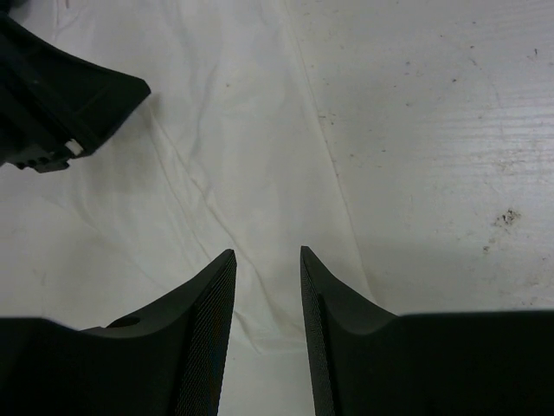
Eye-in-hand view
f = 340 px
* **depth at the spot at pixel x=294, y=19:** 0.227 meters
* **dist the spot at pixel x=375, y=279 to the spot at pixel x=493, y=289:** 0.059 meters
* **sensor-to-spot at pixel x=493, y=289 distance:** 0.168 meters
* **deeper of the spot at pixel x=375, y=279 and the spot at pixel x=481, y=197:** the spot at pixel x=375, y=279
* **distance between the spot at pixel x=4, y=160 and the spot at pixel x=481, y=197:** 0.286 meters
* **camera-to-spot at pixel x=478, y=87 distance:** 0.173 meters
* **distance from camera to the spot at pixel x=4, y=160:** 0.218 meters
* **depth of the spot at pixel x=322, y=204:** 0.215 meters
